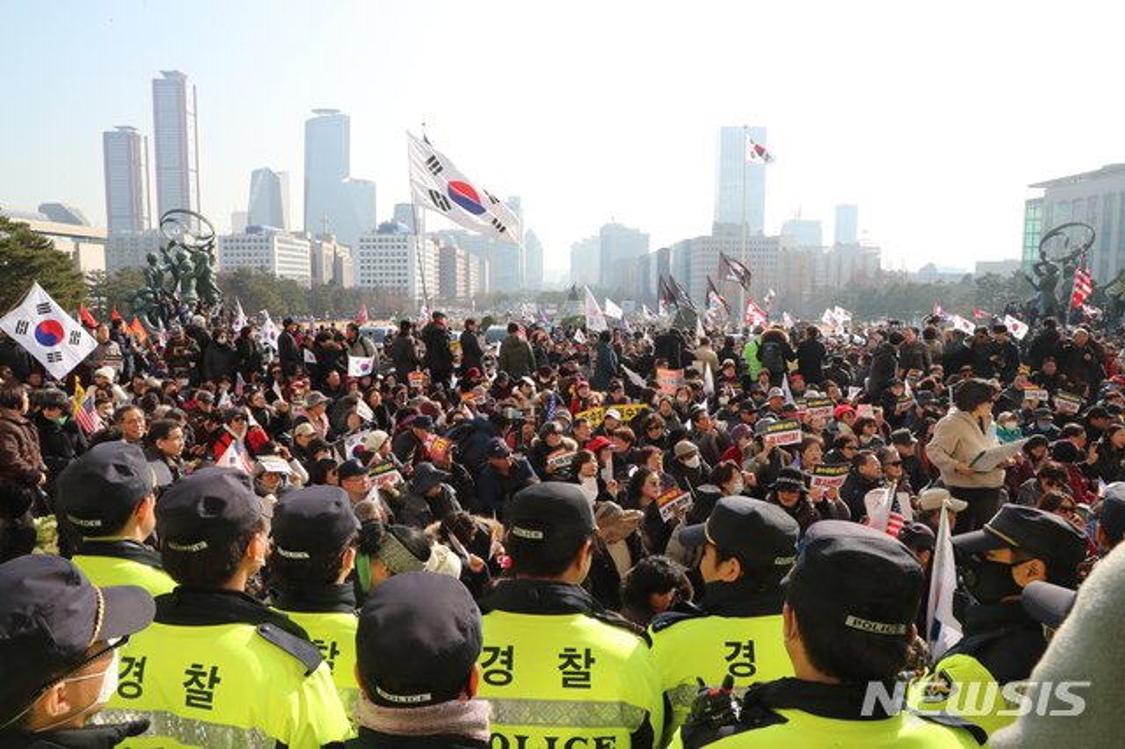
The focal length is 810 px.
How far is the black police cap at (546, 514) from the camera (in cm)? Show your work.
Endpoints: (508, 514), (592, 505)
Actual span ≈ 30.2 cm
Apparent span = √((592 − 508)² + (514 − 505)²) = 84 px
Depth = focal length × actual span / apparent span = 810 × 30.2 / 84 = 291.2 cm
